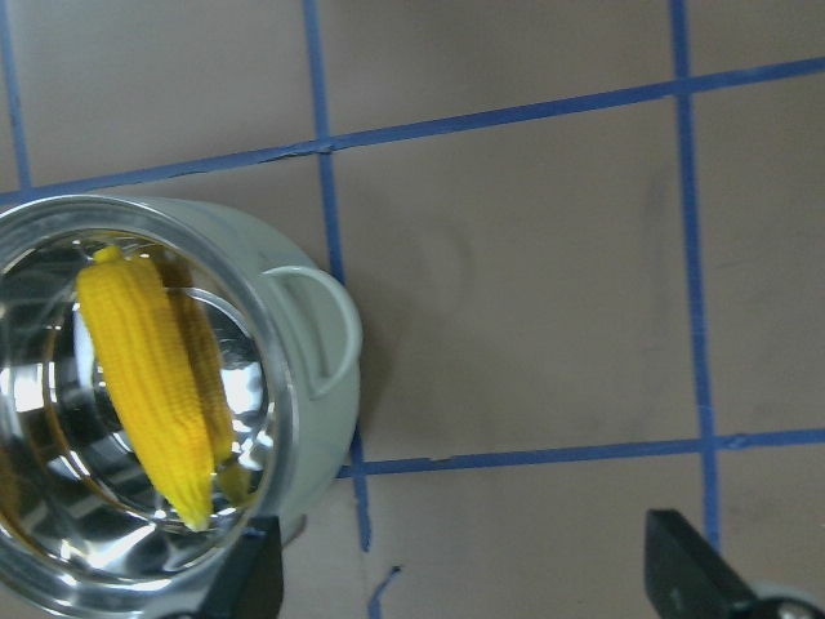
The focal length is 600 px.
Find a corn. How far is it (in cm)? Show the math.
Location: (126, 310)
Edges: (106, 248), (202, 529)
Apparent size = sqrt((202 - 106)^2 + (529 - 248)^2) = 297 px
Actual size ≈ 18.7 cm
Depth = focal length * actual size / apparent size = 600 * 18.7 / 297 = 37.8 cm
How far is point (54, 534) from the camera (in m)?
0.366
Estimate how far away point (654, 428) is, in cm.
40.8
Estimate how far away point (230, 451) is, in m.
0.406
